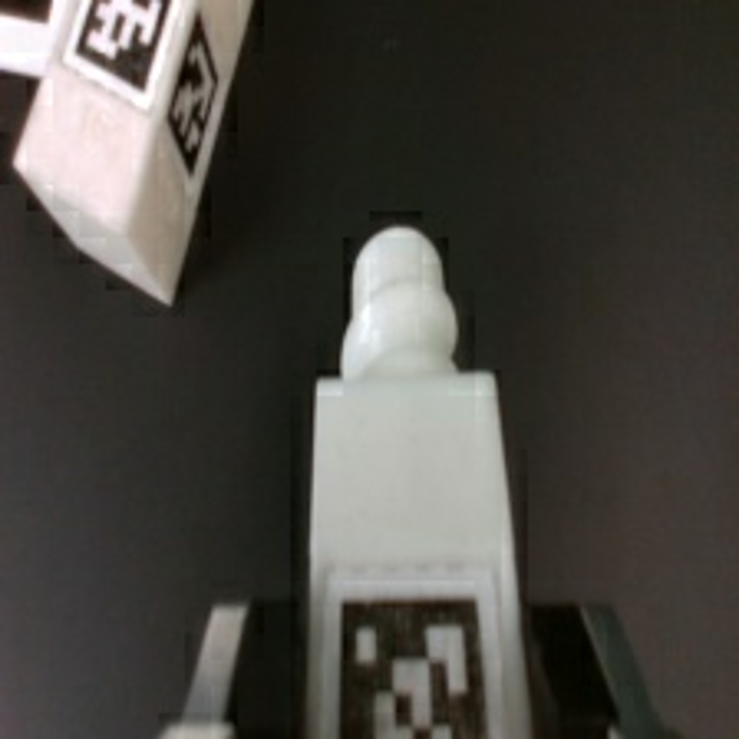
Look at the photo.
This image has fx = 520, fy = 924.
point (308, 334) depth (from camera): 153 mm.
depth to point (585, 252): 159 mm.
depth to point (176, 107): 136 mm.
